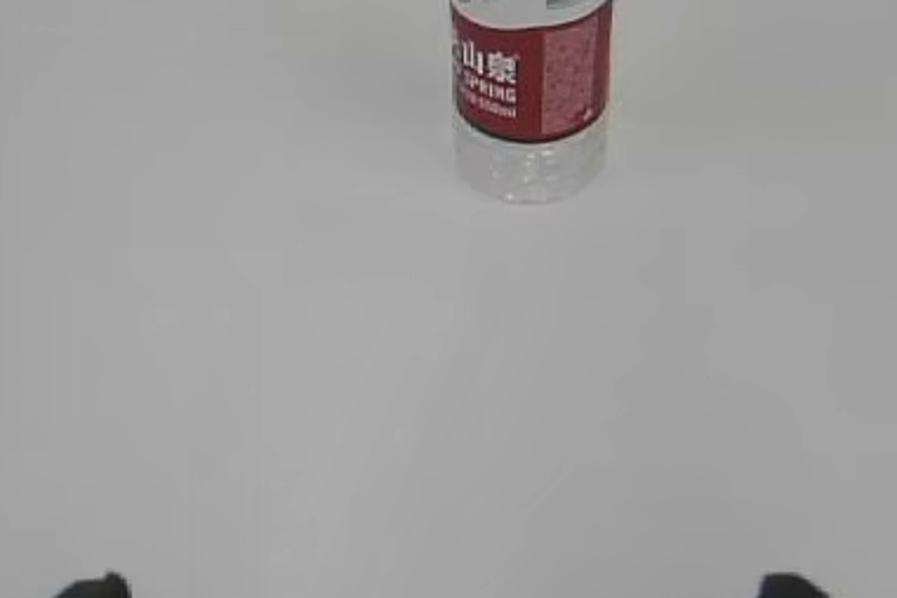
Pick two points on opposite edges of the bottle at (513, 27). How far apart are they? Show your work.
Real size ≈ 5.7 cm
Endpoints: (455, 27), (610, 27)
Apparent size = 610 - 455 = 155 px
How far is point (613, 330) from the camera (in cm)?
43.1
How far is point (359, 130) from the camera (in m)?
0.51
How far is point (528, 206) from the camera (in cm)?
47.4
